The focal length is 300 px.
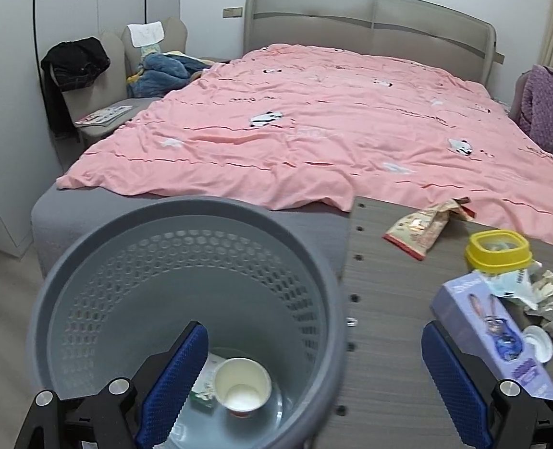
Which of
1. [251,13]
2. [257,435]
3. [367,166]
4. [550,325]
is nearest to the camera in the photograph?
[550,325]

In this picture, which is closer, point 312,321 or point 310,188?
point 312,321

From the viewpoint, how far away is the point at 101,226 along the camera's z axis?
0.846 ft

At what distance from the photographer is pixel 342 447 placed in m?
0.143

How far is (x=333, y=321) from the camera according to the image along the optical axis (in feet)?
0.628

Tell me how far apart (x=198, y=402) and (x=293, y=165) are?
451 millimetres

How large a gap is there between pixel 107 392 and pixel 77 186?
0.762 metres

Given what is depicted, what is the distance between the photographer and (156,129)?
784mm

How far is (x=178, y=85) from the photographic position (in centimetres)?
131.3

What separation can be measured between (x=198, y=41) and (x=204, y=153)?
2218 mm

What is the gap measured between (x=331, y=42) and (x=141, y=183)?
1875mm

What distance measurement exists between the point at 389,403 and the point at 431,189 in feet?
1.584

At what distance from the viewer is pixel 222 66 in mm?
1448

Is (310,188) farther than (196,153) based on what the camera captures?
No

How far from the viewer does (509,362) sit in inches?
5.70

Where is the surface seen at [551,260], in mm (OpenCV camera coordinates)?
(360, 38, 263)

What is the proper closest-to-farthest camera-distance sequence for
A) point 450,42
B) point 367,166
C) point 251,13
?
1. point 367,166
2. point 450,42
3. point 251,13

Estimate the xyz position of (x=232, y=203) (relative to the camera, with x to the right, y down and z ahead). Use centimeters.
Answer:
(-4.3, -2.0, 28.9)

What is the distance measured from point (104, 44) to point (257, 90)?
3.351 ft

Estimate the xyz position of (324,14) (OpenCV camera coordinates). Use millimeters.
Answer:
(282, -1542, 1739)

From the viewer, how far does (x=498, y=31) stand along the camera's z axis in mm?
1469

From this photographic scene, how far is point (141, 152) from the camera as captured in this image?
26.99 inches

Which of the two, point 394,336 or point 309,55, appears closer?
point 394,336
